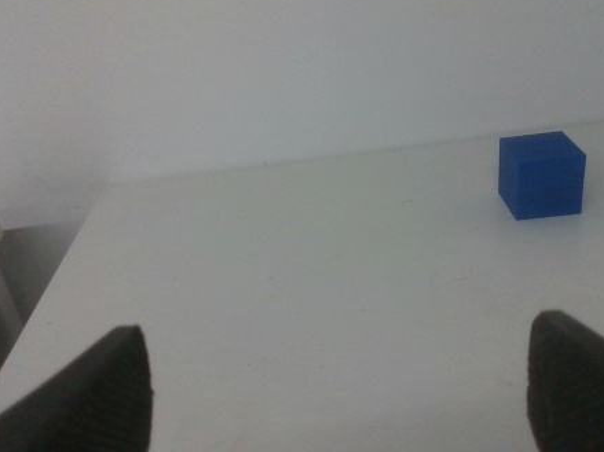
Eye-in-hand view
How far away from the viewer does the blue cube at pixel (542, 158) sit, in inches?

roughly 18.5 inches

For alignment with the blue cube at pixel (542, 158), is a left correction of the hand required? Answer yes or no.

no

